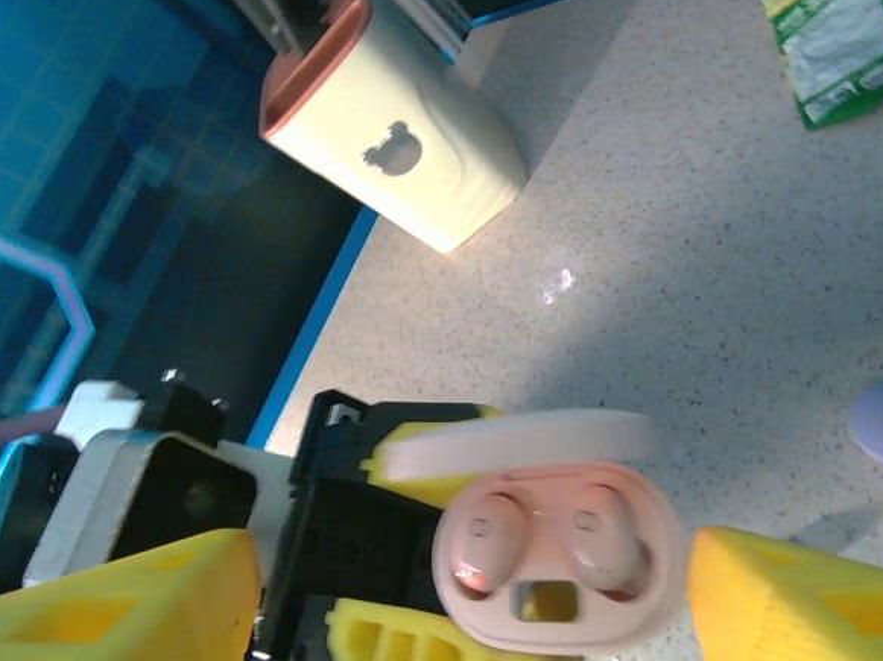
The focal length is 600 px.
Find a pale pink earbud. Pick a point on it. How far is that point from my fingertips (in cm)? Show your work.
Where the fingertips would meet: at (471, 560), depth ≈ 9.3 cm
Pale pink earbud: at (485, 549), depth ≈ 13.4 cm
Ahead = object depth - fingertip depth = 13.4 - 9.3 = 4.1 cm
Right of the fingertips ≈ 0.4 cm
Down from the fingertips ≈ 1.3 cm
Straight-line distance = √(ahead² + right² + down²) = √(4.1² + 0.4² + 1.3²) = 4.3 cm
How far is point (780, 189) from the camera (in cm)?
37.3
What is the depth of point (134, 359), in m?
0.63
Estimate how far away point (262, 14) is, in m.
0.47
